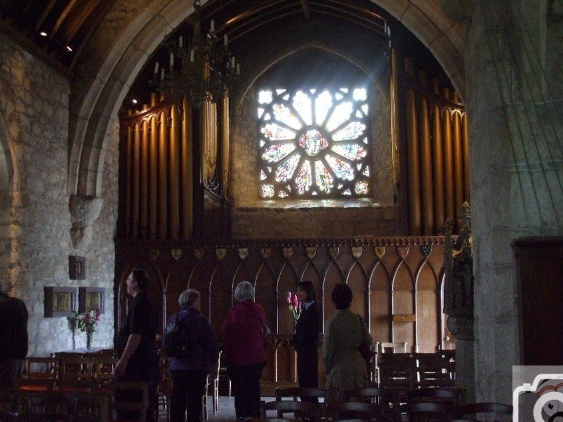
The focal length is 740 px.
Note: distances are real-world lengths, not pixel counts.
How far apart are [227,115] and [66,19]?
4.13 m

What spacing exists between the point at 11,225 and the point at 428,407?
210 inches

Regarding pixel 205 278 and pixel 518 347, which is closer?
pixel 518 347

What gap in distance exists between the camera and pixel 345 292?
504 cm

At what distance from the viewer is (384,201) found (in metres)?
12.6

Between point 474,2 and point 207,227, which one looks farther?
point 207,227

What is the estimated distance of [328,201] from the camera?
12.8 meters

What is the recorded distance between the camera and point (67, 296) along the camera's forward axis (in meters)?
8.50

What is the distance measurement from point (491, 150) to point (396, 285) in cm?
531

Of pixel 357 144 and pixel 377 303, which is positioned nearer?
pixel 377 303

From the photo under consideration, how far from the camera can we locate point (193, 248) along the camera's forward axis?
10.1m

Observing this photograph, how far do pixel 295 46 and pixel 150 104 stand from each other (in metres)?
3.26

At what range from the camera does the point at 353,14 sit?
1171cm

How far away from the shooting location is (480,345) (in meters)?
4.96

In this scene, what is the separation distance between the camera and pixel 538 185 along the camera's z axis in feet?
15.3

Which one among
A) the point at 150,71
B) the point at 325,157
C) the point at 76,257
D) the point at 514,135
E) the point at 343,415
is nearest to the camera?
the point at 343,415

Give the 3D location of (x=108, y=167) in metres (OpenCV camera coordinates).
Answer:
(-2.35, -0.60, 10.09)

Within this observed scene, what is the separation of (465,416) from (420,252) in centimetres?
604

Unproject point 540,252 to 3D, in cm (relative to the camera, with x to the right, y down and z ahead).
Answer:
(145, 23, 419)

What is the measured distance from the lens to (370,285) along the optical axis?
9.92 meters

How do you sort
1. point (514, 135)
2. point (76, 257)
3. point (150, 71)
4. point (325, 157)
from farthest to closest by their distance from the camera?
point (325, 157), point (150, 71), point (76, 257), point (514, 135)

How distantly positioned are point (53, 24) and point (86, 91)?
906mm

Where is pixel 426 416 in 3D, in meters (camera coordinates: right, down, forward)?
(0.80, 1.13, 4.13)
